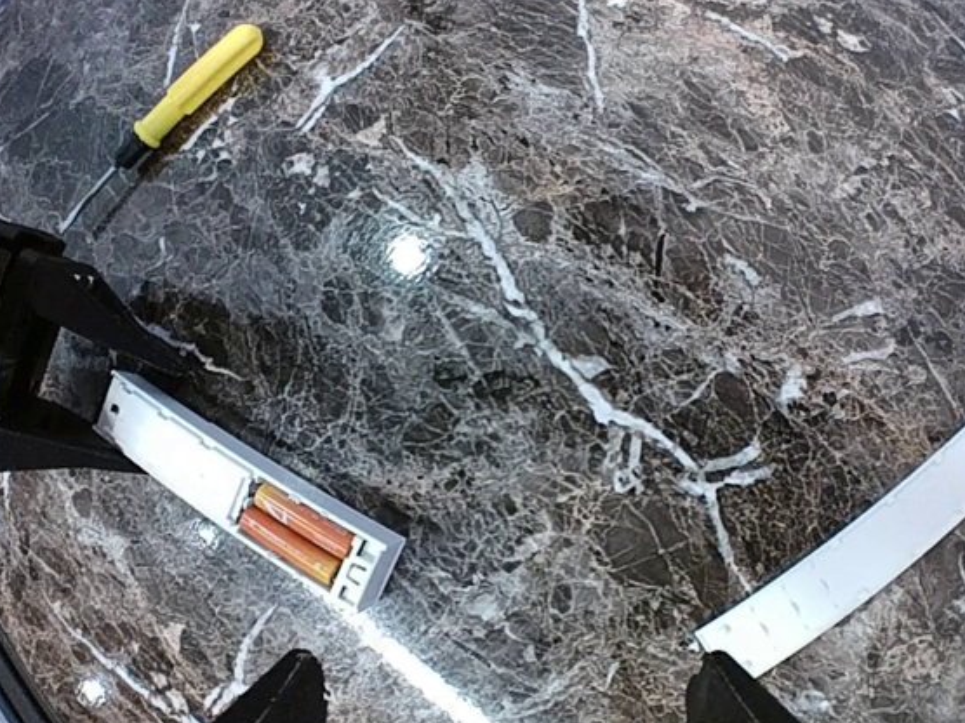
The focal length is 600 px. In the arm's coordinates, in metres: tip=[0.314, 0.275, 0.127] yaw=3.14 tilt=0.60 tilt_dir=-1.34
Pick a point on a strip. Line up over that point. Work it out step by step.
Strip: pixel (868, 555)
Where the gripper would land: (560, 571)
Gap right in the image ≈ 0.115 m
Gap up in the image ≈ 0.001 m
Image right, in the arm's axes = (cos(yaw), sin(yaw)) = (cos(3.14), sin(3.14)) = (-1.000, 0.002)
Image up, in the arm's axes = (-sin(yaw), cos(yaw)) = (-0.002, -1.000)
Move = gap right × image right + gap up × image up = 0.115 × (-1.000, 0.002) + 0.001 × (-0.002, -1.000) = (-0.115, -0.001) m
Goal = tip + move = (0.314, 0.275) + (-0.115, -0.001) = (0.199, 0.274) m
Distance to move = √((-0.115)² + (-0.001)²) = 0.115 m
Lined up to begin with (within 0.02 m)? 0.115 ≥ 0.02, so no
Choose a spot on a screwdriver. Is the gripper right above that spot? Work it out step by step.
Screwdriver: pixel (239, 47)
Where the gripper would land: (560, 571)
Gap right in the image ≈ -0.151 m
Gap up in the image ≈ 0.241 m
Image right, in the arm's axes = (cos(yaw), sin(yaw)) = (cos(3.14), sin(3.14)) = (-1.000, 0.002)
Image up, in the arm's axes = (-sin(yaw), cos(yaw)) = (-0.002, -1.000)
Move = gap right × image right + gap up × image up = -0.151 × (-1.000, 0.002) + 0.241 × (-0.002, -1.000) = (0.151, -0.241) m
Goal = tip + move = (0.314, 0.275) + (0.151, -0.241) = (0.465, 0.034) m
Distance to move = √(0.151² + (-0.241)²) = 0.284 m
Lined up (within 0.02 m)? 0.284 ≥ 0.02, so no
